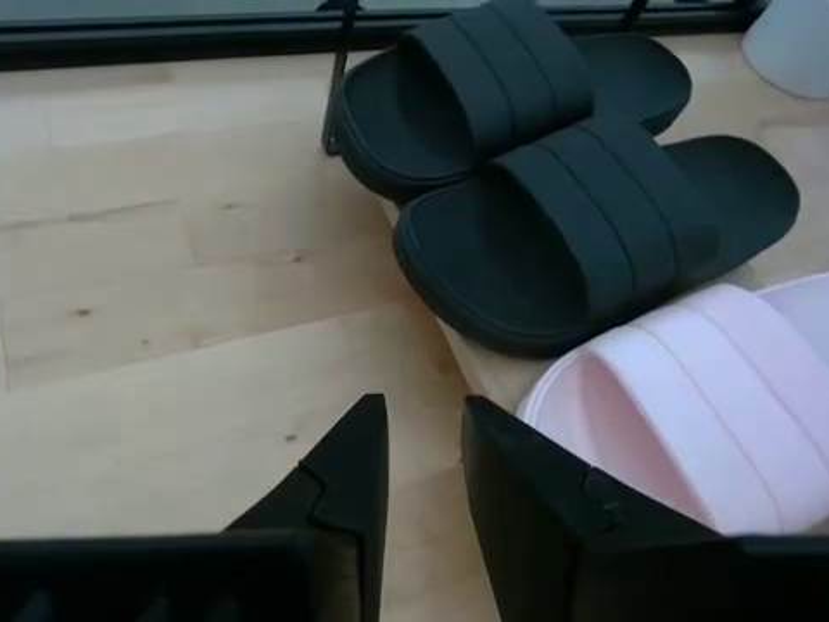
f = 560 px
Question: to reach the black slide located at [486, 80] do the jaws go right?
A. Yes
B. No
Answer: A

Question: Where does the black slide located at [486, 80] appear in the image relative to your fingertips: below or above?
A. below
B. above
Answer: B

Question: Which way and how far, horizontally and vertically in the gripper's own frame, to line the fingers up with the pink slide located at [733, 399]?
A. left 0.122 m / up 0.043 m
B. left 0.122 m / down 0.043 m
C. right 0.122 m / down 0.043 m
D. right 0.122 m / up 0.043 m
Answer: C

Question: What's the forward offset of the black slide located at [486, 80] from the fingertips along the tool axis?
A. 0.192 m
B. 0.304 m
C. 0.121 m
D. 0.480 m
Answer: A

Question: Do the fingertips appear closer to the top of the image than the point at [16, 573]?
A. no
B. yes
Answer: B

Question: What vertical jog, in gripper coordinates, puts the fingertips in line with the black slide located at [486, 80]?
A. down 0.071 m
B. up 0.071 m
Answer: B

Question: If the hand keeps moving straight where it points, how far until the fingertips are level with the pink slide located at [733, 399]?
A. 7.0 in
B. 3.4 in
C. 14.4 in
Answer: B

